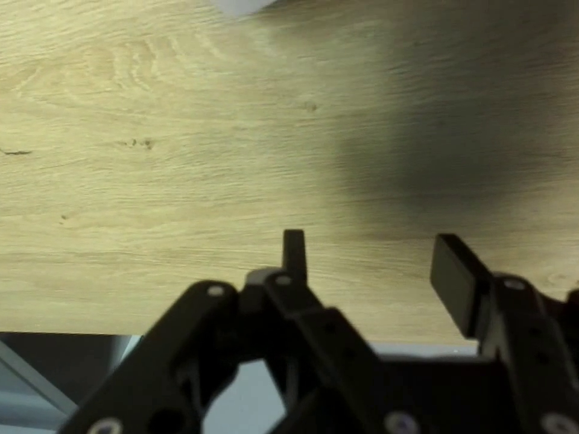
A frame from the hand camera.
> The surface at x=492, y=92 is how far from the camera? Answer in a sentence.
Measured from the camera, the surface at x=492, y=92 is 257 millimeters away.
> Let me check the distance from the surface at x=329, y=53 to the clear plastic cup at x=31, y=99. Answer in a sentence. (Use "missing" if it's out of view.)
missing
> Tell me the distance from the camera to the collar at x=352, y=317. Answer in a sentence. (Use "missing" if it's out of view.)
missing
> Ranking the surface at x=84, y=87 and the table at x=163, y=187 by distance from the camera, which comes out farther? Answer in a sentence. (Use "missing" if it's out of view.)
Of the surface at x=84, y=87 and the table at x=163, y=187, the more distant from the viewpoint is the table at x=163, y=187.
